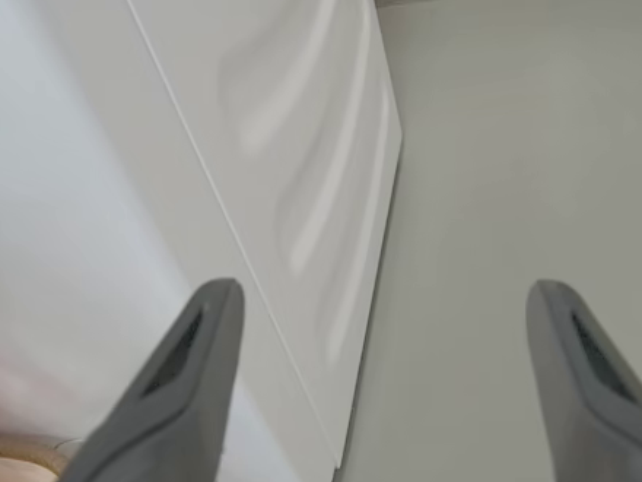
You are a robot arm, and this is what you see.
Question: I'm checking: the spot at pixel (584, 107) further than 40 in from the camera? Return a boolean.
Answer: False

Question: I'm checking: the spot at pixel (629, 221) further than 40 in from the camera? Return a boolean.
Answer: False

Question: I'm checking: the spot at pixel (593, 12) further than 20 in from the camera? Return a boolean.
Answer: True

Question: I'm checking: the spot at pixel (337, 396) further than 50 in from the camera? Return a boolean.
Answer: False

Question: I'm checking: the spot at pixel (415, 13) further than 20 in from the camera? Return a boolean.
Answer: True

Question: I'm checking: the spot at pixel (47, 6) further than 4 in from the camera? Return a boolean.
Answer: True

